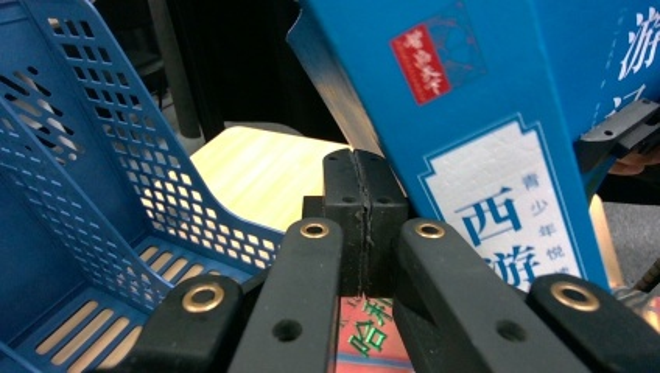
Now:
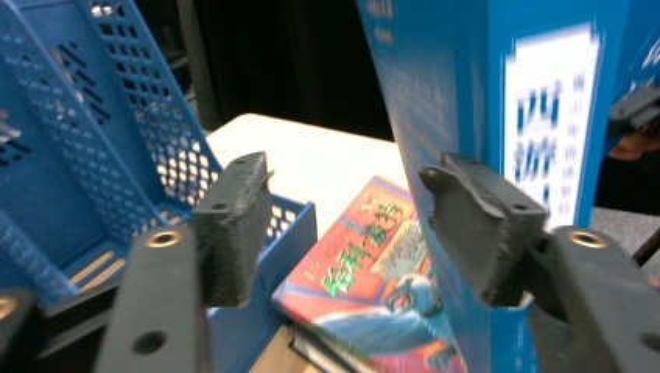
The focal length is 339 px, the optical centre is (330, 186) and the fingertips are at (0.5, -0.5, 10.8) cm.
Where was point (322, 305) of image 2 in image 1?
[354, 370]
